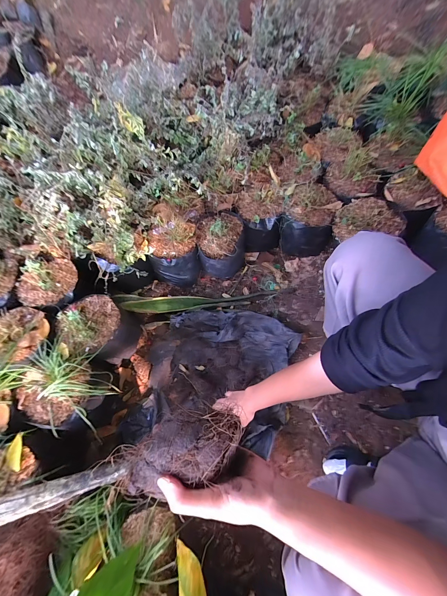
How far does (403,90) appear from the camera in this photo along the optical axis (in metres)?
0.69

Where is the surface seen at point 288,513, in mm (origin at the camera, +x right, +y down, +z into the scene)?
(59, 194, 219)

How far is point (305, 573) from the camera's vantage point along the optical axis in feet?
0.80

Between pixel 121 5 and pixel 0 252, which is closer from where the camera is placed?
pixel 0 252

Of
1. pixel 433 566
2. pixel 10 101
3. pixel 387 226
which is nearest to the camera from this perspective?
pixel 433 566

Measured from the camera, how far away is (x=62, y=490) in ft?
0.71

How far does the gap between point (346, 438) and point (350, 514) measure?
1.335ft

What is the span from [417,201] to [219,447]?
2.382ft

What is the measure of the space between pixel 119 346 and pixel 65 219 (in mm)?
342

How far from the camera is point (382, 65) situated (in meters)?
0.73

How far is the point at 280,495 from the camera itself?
22.7cm

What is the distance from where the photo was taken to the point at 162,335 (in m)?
0.73

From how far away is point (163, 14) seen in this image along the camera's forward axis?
126.0 cm

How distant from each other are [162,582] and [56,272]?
662 millimetres

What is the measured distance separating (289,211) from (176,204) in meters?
0.31

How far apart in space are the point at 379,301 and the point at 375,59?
871 mm

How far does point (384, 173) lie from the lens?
25.66 inches

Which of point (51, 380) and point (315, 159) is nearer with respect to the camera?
point (51, 380)

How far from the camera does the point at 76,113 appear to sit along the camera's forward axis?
26.67 inches

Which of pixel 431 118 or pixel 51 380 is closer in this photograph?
pixel 51 380

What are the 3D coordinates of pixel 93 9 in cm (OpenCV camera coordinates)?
(-68.6, -152.8, 128.6)

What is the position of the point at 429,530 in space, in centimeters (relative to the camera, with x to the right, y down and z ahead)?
(22.9, 25.9, 27.1)

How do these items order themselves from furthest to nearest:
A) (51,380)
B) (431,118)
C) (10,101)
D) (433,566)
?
(10,101)
(431,118)
(51,380)
(433,566)
